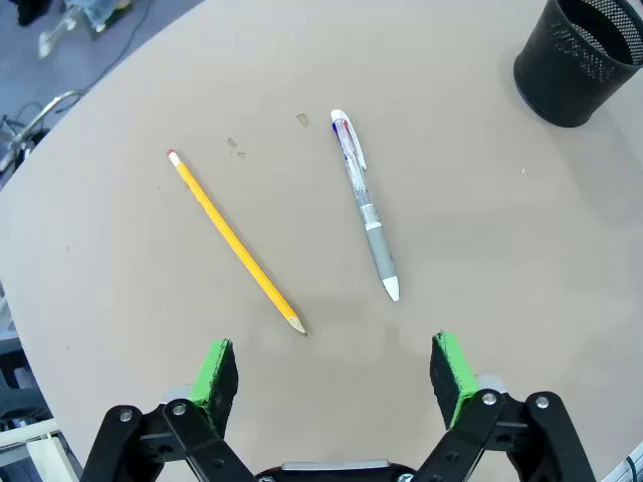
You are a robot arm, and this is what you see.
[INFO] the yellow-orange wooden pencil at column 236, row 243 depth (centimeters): 26.0
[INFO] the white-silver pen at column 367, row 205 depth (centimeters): 24.8
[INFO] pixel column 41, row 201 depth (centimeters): 30.2
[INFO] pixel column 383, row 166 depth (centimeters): 25.3
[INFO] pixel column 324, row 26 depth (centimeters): 27.4
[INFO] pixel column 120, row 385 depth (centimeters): 26.6
